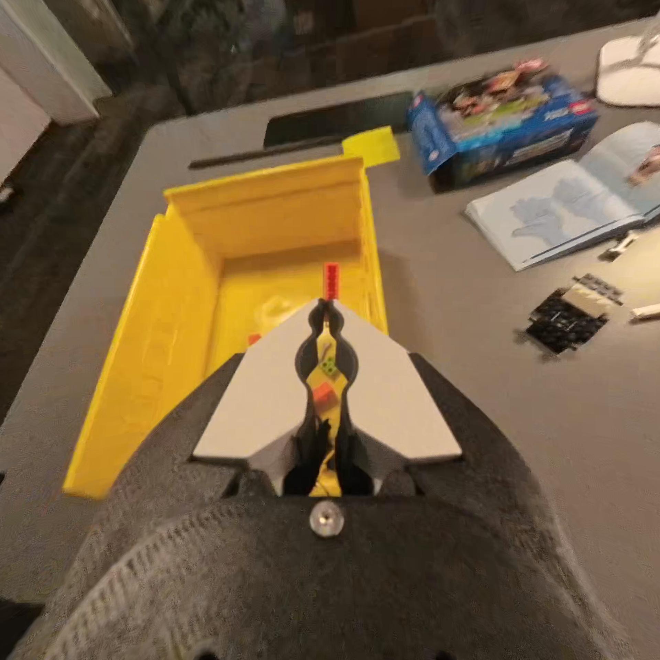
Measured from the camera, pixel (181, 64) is 2.52 metres away.
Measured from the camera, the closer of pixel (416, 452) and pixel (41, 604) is pixel (416, 452).
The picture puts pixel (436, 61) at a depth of 1.73 metres.
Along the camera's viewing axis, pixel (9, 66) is 2.08 metres out.
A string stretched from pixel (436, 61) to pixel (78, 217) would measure 2.46 metres.
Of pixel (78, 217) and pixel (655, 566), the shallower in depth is pixel (655, 566).
